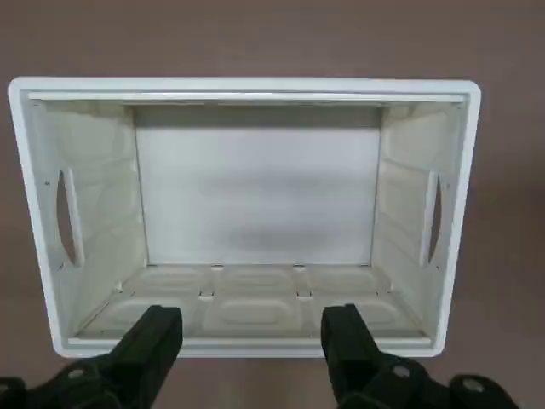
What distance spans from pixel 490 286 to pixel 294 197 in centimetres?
38.7

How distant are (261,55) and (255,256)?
30.8 cm

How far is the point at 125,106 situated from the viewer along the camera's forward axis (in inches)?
18.27

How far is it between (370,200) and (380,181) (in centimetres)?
3.3

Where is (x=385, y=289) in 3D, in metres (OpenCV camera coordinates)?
(0.155, 0.114, 0.462)

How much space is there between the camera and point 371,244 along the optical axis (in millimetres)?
527

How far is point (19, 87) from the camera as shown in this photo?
28.6 centimetres

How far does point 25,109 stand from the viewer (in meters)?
0.29

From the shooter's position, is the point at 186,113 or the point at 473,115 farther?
the point at 186,113

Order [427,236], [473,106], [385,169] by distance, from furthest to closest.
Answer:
1. [385,169]
2. [427,236]
3. [473,106]

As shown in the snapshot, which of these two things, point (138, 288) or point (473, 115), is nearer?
point (473, 115)

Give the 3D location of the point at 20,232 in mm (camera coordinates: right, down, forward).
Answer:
(-424, 40, 542)

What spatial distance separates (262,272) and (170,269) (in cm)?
14.6

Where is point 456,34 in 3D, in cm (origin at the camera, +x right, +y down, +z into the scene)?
(26.9, -25.9, 48.6)

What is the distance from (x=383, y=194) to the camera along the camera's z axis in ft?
1.60

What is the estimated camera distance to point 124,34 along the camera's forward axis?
480 mm

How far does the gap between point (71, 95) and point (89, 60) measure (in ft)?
0.81

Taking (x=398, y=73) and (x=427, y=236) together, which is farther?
(x=398, y=73)

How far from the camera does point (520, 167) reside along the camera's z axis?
1.727 feet

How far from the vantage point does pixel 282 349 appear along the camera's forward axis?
0.34 m

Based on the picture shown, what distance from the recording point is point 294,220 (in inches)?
20.27

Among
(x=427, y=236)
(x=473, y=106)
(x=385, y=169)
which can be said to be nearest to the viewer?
(x=473, y=106)

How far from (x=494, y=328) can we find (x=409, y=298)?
30.9 centimetres
